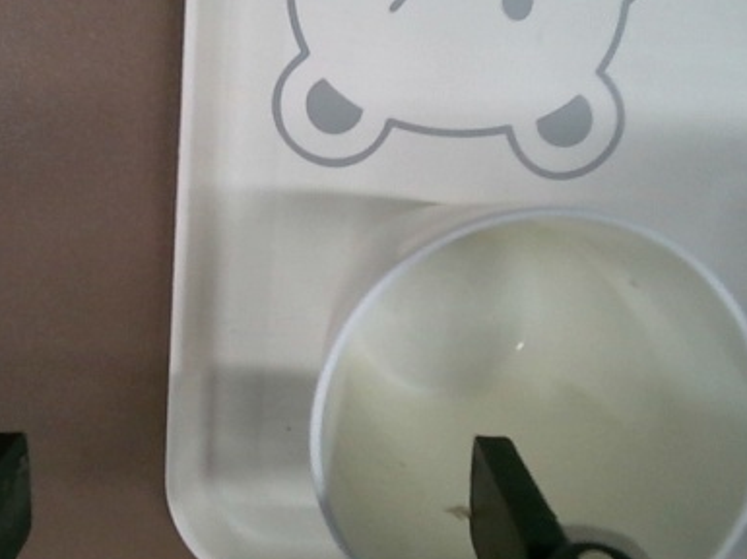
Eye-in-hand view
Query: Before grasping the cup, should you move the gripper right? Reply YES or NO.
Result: YES
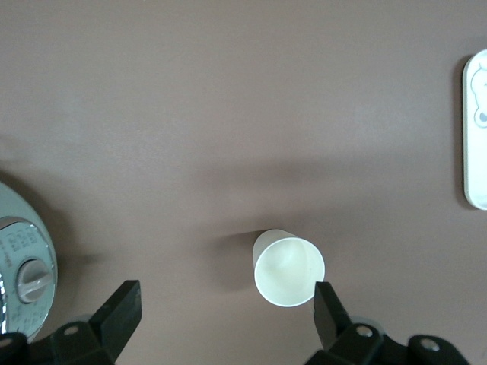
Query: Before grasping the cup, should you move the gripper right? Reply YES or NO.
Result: YES
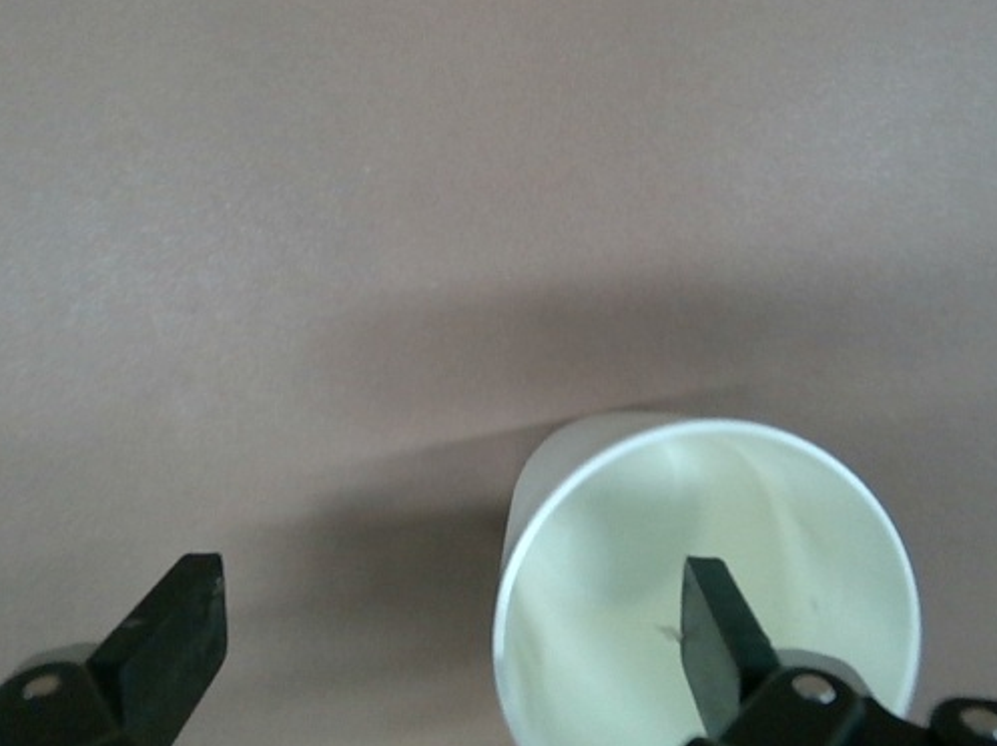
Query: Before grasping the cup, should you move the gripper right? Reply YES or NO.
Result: YES
